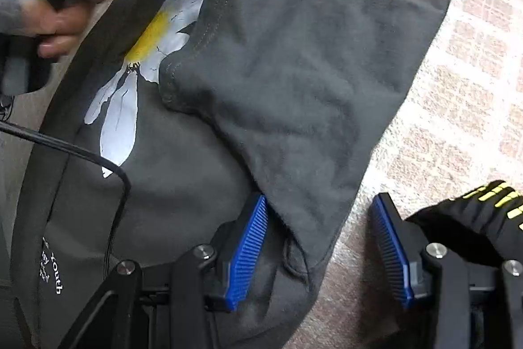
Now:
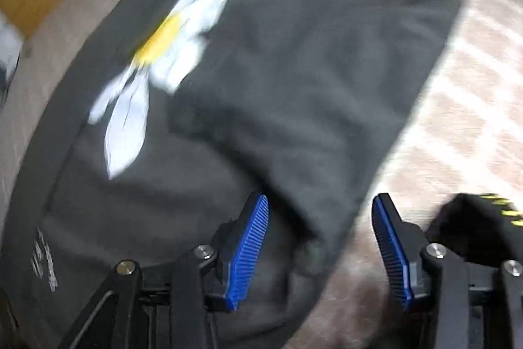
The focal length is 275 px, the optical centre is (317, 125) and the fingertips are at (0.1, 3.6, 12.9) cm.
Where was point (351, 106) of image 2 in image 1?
[341, 86]
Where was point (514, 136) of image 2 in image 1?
out of view
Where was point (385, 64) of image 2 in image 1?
[378, 39]
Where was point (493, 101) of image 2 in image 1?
[500, 73]
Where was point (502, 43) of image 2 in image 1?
[505, 12]
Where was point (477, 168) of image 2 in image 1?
[486, 149]
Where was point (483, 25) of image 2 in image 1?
out of view
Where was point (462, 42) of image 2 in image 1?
[462, 12]
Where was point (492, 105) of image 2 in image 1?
[499, 78]
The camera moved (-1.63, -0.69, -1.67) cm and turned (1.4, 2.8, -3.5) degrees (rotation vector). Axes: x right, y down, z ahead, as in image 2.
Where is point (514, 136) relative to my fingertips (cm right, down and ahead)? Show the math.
Same point in image 1: out of view, so can't triangulate
Estimated depth ≈ 19.0 cm
Right of the camera ≈ 16.8 cm
Down from the camera ≈ 1.0 cm
From the fingertips = (right, down, depth) − fingertips = (16.8, 1.0, 19.0) − (0.1, 3.6, 12.9) = (16.7, -2.6, 6.1) cm
Is that point where the fingertips would close? no
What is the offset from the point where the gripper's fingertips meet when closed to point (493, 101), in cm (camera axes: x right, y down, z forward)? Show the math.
Same point in image 1: (500, 73)
Lens distortion: too large to triangulate
Estimated depth ≈ 20.6 cm
Right of the camera ≈ 15.6 cm
Down from the camera ≈ -2.1 cm
From the fingertips = (right, down, depth) − fingertips = (15.6, -2.1, 20.6) − (0.1, 3.6, 12.9) = (15.5, -5.7, 7.7) cm
Is that point where the fingertips would close? no
